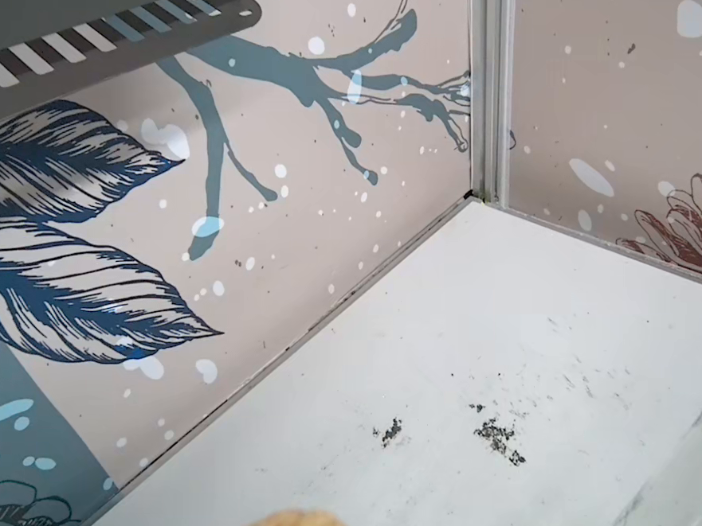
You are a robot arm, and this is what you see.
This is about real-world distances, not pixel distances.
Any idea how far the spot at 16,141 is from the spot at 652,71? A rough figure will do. 57 centimeters
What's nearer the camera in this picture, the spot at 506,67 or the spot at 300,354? the spot at 300,354
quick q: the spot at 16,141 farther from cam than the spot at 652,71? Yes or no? no
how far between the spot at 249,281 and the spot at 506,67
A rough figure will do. 40 centimeters
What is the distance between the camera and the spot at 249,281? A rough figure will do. 54 centimeters
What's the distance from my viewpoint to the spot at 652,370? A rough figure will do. 47 centimeters
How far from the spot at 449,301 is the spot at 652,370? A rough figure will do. 21 centimeters
